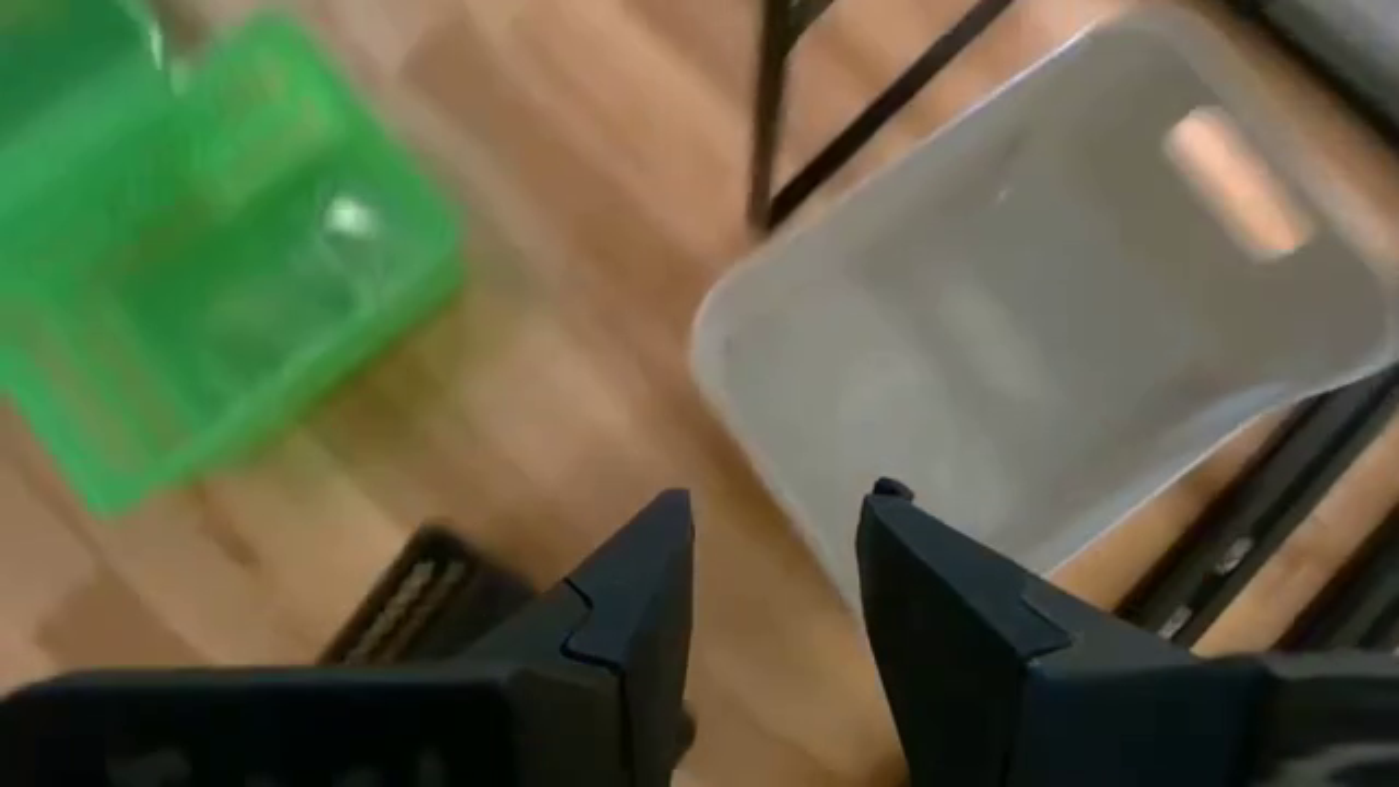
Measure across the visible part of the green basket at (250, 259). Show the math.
Physical size ≈ 15.5 cm
Opposite edges: (26, 413), (381, 132)
Apparent size = √((381 − 26)² + (413 − 132)²) = 453 px
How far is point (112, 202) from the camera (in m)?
0.27
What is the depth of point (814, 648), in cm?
29.1
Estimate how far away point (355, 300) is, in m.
0.29
